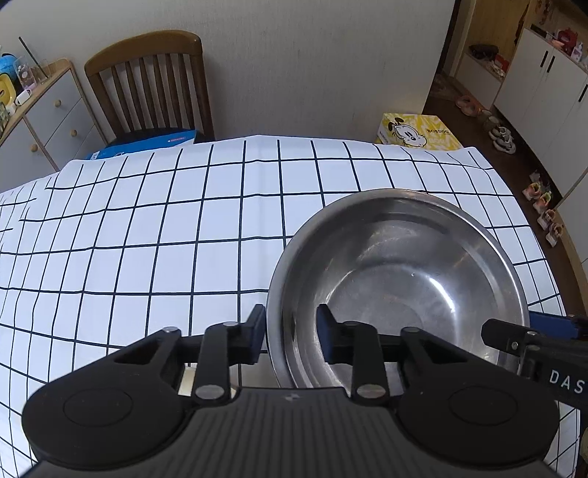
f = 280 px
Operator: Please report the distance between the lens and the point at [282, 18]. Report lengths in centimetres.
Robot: 60.9
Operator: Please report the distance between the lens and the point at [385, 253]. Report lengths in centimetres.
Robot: 20.1
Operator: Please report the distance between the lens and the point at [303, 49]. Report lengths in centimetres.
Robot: 70.6
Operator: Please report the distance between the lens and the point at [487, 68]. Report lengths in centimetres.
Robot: 148.8
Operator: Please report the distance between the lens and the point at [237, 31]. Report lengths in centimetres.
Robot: 63.1
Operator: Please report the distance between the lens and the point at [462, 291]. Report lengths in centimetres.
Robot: 18.9
